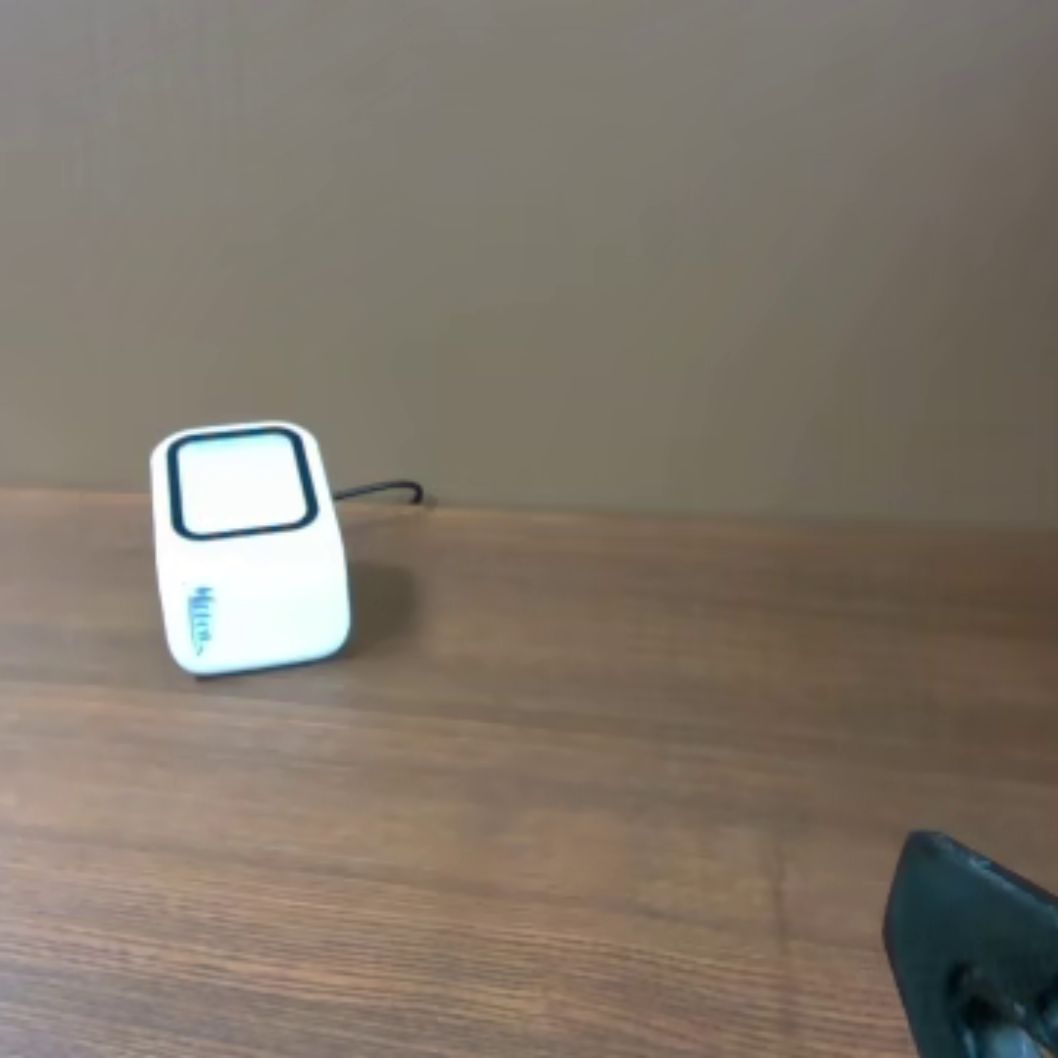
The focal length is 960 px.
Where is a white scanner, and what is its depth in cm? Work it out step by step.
Pixel: (251, 556)
Opposite edges: (158, 558), (338, 533)
Apparent size = sqrt((338 - 158)^2 + (558 - 533)^2) = 182 px
True size: about 8.8 cm
Distance = focal length * true size / apparent size = 960 * 8.8 / 182 = 46.4 cm
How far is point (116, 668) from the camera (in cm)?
48.5
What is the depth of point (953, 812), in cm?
37.8
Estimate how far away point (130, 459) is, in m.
0.681
